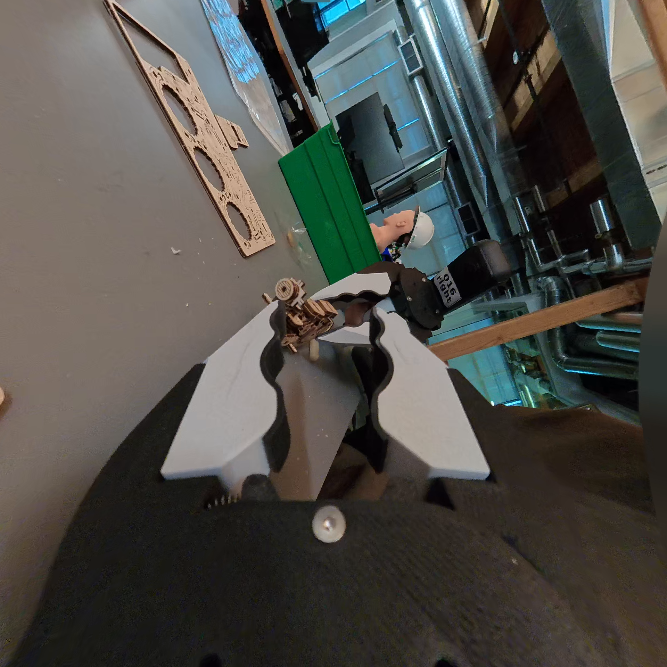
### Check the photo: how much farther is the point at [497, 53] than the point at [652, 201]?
~2.11 m.

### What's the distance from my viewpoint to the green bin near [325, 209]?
~0.46 m.

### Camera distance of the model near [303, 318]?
~0.21 m.

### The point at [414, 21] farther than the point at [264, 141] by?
~4.42 m.

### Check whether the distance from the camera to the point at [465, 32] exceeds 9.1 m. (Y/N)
N.

